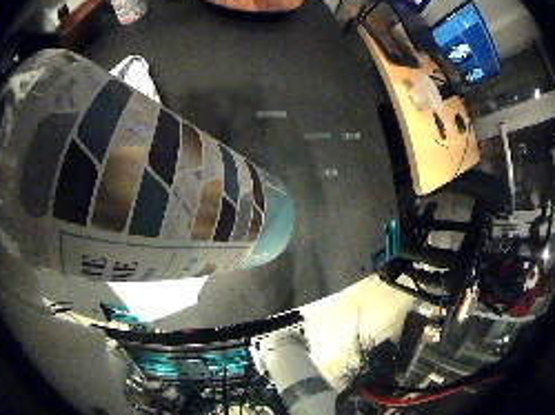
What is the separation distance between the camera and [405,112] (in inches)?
13.76

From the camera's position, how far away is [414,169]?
1.228 feet

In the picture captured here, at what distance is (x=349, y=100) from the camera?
0.28 meters

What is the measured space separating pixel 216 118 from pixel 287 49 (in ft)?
0.70

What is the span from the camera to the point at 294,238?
0.26m

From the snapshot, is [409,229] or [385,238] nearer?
[385,238]

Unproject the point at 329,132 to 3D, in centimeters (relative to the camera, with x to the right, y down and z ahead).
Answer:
(9.4, -13.0, 26.6)

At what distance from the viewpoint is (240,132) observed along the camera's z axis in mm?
224

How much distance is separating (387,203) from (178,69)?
467 millimetres

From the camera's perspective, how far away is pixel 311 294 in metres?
0.27

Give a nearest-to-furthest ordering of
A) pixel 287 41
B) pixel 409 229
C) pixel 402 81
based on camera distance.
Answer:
pixel 287 41, pixel 402 81, pixel 409 229

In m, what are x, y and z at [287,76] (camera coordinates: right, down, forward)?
(0.020, -0.232, 0.239)

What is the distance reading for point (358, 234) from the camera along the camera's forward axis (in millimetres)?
292

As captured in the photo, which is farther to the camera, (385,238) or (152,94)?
(385,238)

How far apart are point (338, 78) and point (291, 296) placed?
0.42 meters

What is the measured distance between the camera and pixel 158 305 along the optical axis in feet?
0.60

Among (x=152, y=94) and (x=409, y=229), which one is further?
(x=409, y=229)

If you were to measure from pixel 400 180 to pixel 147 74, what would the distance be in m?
1.03

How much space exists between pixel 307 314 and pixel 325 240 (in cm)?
121.7

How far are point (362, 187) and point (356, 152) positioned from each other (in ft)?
0.22

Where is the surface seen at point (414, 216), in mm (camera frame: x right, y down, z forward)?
(1135, 121, 1160)

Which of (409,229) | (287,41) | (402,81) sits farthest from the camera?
(409,229)

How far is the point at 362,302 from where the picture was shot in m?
1.35
